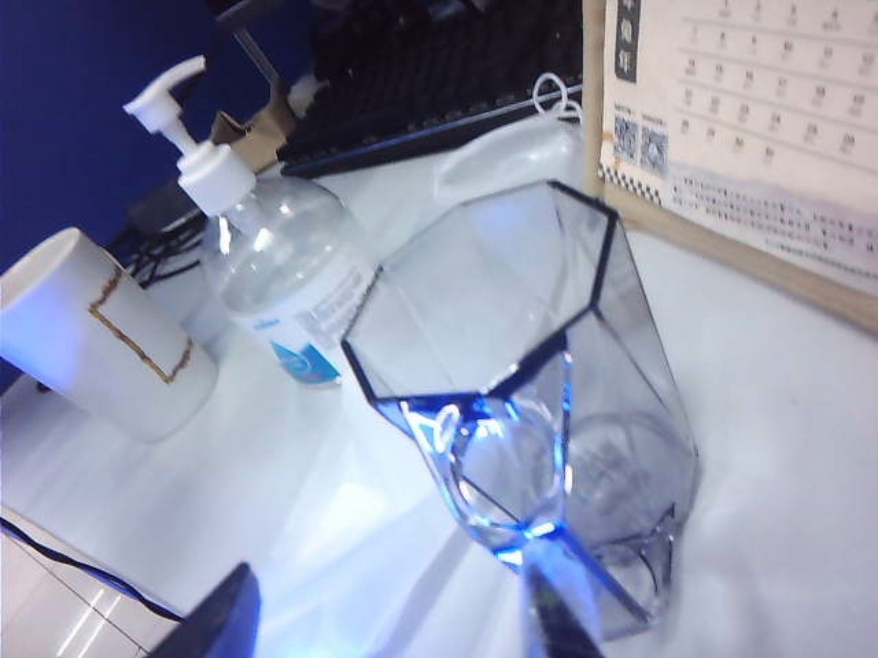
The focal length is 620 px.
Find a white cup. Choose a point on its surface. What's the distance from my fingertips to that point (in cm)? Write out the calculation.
Where the fingertips would meet: pixel (388, 569), depth ≈ 9.6 cm
White cup: pixel (84, 329), depth ≈ 33.9 cm
Ahead = object depth − fingertip depth = 33.9 − 9.6 = 24.3 cm
Right of the fingertips ≈ -18.7 cm
Down from the fingertips ≈ -3.6 cm
Total distance = √(ahead² + right² + down²) = √(24.3² + (-18.7)² + (-3.6)²) = 30.9 cm
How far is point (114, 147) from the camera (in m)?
0.710
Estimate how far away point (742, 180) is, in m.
0.219
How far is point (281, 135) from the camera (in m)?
0.678
